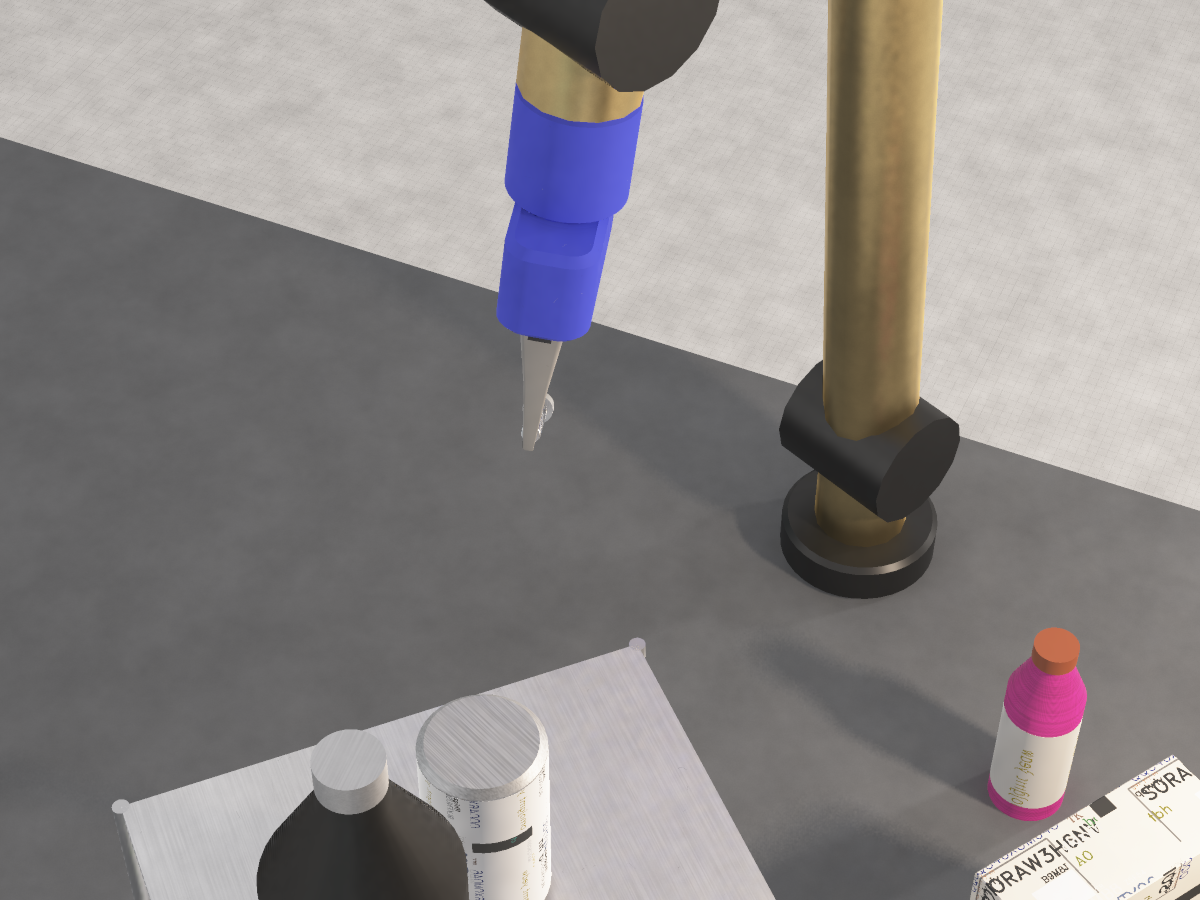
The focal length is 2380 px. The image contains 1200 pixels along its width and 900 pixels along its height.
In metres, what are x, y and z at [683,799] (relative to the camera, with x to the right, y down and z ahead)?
(0.046, 0.192, 1.308)

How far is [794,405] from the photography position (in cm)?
174.3

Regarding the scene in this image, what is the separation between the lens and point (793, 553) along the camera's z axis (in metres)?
1.806

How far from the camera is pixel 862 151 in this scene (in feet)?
4.936

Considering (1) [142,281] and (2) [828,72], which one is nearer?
(2) [828,72]

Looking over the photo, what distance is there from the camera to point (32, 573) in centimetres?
181.9

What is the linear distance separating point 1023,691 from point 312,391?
672 mm

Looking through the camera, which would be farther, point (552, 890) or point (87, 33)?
point (87, 33)

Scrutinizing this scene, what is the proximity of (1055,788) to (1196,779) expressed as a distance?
19.9 centimetres

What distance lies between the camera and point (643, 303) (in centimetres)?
326.4

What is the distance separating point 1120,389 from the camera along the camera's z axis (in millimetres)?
3148

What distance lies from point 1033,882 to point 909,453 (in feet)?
1.309

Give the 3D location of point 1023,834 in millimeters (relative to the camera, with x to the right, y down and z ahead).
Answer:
(294, 267, 1653)

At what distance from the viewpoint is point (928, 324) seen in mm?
3236

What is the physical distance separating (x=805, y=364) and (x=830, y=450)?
1.462 metres

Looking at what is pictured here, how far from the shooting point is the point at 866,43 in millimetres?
1439

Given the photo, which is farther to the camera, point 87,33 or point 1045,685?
point 87,33
